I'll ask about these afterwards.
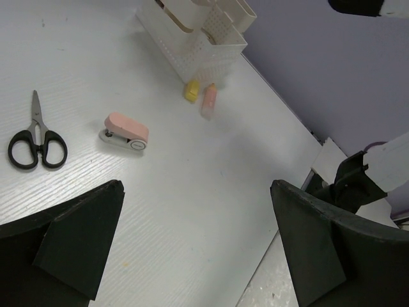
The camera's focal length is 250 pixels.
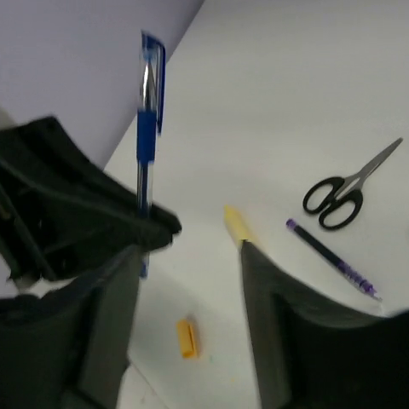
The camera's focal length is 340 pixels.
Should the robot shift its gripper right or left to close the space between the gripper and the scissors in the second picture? right
